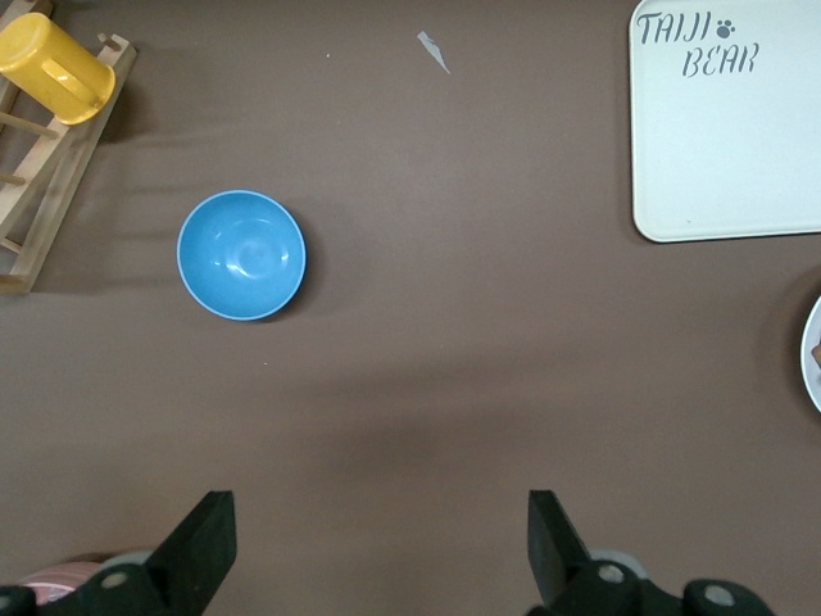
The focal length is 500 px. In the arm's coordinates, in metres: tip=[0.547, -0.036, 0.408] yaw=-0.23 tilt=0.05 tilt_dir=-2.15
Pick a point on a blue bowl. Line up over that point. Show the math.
Blue bowl: pixel (240, 244)
Going straight down, the gripper lands at: (412, 319)
Error right in the picture: about -0.188 m
Error up in the picture: about 0.088 m
Picture right, in the arm's axes = (cos(yaw), sin(yaw)) = (cos(-0.23), sin(-0.23)) = (0.974, -0.228)
Picture up, in the arm's axes = (-sin(yaw), cos(yaw)) = (0.228, 0.974)
Move = error right * picture right + error up * picture up = -0.188 * (0.974, -0.228) + 0.088 * (0.228, 0.974) = (-0.163, 0.129) m
Goal = tip + move = (0.547, -0.036) + (-0.163, 0.129) = (0.384, 0.093) m
Length of the move = sqrt((-0.163)^2 + 0.129^2) = 0.208 m
Lined up already (within 0.02 m)? 0.208 >= 0.02, so no
